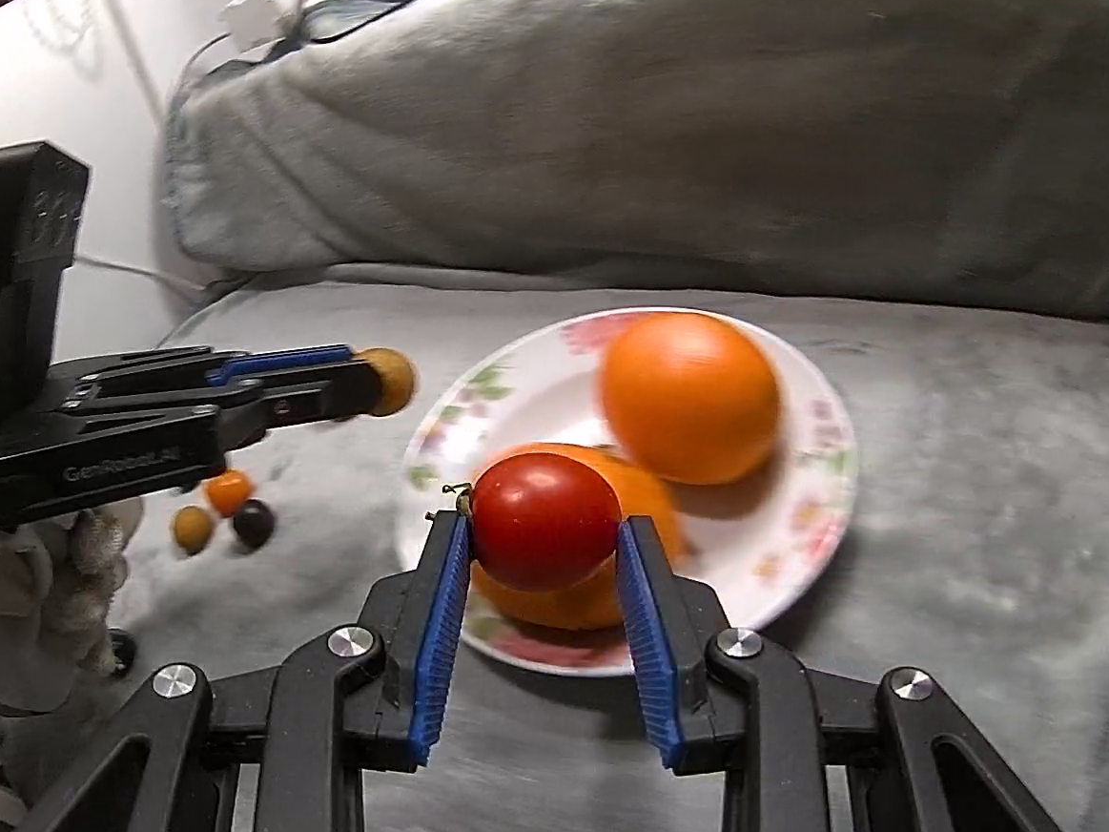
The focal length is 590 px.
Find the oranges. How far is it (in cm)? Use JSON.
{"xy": [690, 395], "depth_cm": 19.7}
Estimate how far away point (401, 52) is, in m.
0.30
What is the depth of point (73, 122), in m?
0.37
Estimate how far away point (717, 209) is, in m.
0.29
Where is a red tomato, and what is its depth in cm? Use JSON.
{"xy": [547, 522], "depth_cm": 11.2}
